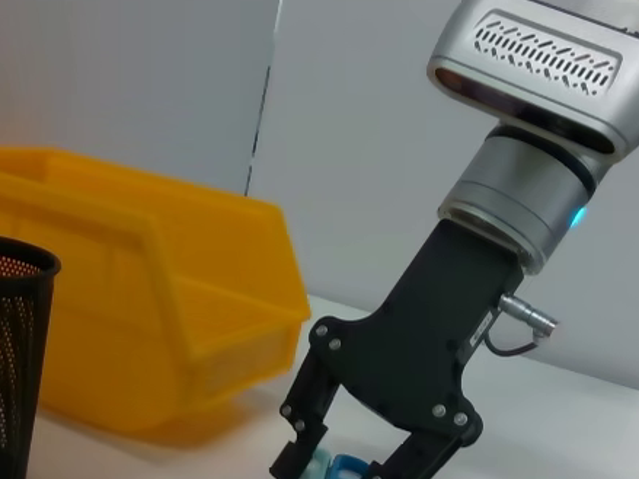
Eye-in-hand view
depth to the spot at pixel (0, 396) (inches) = 13.5
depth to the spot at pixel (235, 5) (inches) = 31.2
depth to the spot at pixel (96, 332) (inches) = 17.6
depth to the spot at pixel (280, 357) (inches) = 20.6
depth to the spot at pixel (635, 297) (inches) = 30.9
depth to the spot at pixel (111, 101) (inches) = 26.1
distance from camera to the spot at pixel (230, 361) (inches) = 18.2
